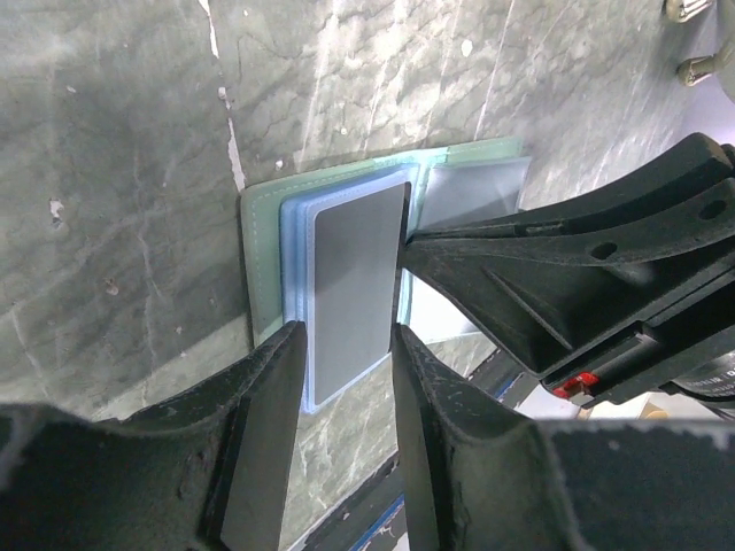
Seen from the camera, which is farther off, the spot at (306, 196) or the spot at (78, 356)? the spot at (306, 196)
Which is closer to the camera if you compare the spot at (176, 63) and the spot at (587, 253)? the spot at (176, 63)
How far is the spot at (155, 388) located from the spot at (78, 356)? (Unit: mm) 28 millimeters
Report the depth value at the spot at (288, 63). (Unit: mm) 133 millimeters
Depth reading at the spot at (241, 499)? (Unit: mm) 78 millimeters
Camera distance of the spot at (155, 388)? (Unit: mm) 142 millimeters
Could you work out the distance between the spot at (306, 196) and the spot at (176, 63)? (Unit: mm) 53 millimeters
